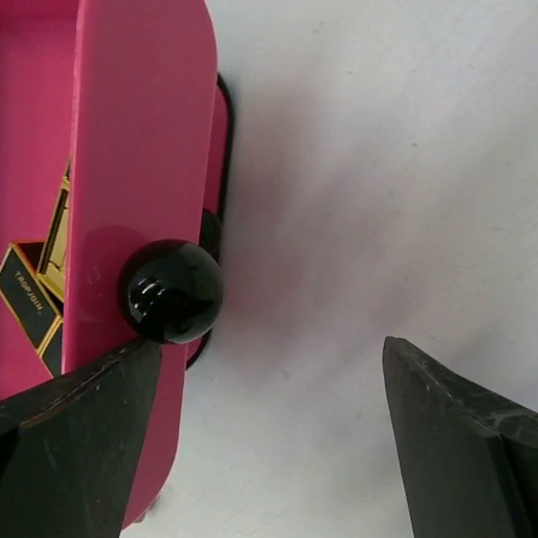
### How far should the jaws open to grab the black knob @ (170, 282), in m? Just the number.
0.030

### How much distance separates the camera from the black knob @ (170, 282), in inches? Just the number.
5.2

